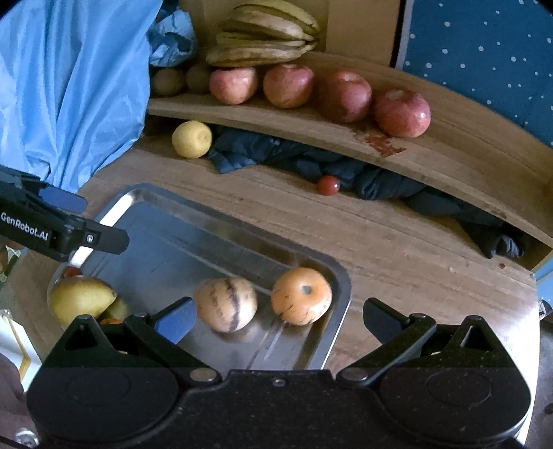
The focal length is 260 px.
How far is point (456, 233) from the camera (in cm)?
27.7
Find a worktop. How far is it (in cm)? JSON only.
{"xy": [397, 248], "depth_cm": 26.7}
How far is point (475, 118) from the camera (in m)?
0.241
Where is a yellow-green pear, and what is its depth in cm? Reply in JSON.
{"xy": [81, 299], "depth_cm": 18.7}
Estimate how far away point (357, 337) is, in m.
0.213
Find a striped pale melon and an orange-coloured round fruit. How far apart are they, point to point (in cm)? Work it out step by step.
Striped pale melon: at (226, 303), depth ≈ 18.6 cm
Orange-coloured round fruit: at (301, 295), depth ≈ 19.7 cm
Offset in the image plane ≈ 5.6 cm
Depth offset = 19.7 − 18.6 = 1.1 cm
Total distance = √(offset in the image plane² + depth offset²) = √(5.6² + 1.1²) = 5.7 cm
